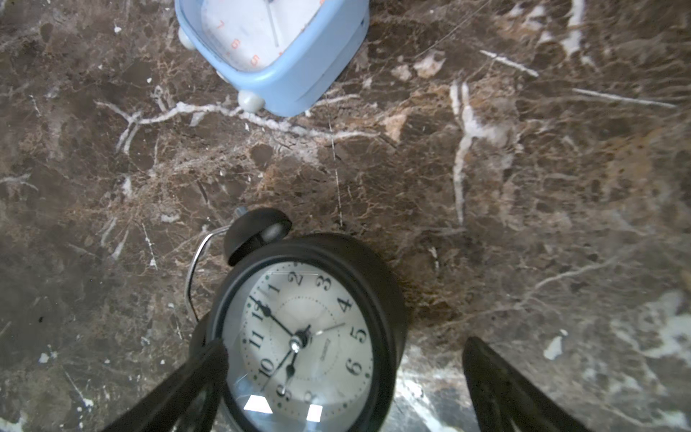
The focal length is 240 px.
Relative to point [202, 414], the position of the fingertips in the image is higher.
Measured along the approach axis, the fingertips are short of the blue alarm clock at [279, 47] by 8 cm.
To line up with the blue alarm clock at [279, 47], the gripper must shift left.
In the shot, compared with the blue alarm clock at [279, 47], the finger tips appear lower.
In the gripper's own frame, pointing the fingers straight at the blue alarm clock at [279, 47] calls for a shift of 3 cm to the left and 10 cm up.
